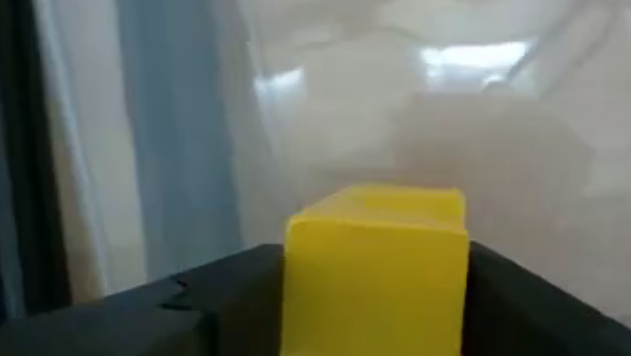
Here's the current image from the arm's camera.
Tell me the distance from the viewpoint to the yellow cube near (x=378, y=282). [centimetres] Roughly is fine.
10cm

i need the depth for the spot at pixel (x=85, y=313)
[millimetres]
65mm

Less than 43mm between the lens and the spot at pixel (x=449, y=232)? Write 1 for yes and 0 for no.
0

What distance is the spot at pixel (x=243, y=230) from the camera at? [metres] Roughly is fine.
0.17m

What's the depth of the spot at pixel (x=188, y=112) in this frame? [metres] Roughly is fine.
0.17m

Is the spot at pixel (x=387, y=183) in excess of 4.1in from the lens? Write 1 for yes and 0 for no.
1

